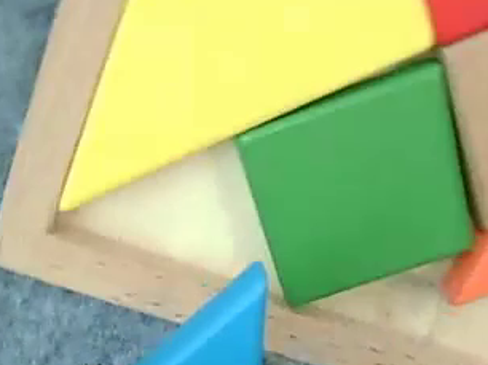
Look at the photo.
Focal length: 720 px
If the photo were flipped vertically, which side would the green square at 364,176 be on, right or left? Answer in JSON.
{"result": "right"}
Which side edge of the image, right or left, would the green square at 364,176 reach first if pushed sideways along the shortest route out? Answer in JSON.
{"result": "right"}
